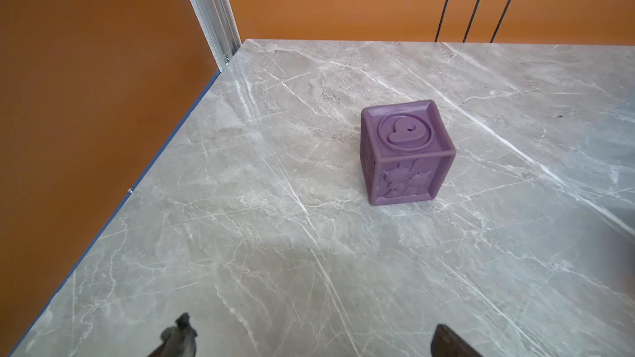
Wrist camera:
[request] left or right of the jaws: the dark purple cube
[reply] Right, that's it.
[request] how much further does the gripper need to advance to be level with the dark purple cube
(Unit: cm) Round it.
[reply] That'd be 10 centimeters.
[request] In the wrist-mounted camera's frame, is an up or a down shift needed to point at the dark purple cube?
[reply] Move up in the image.
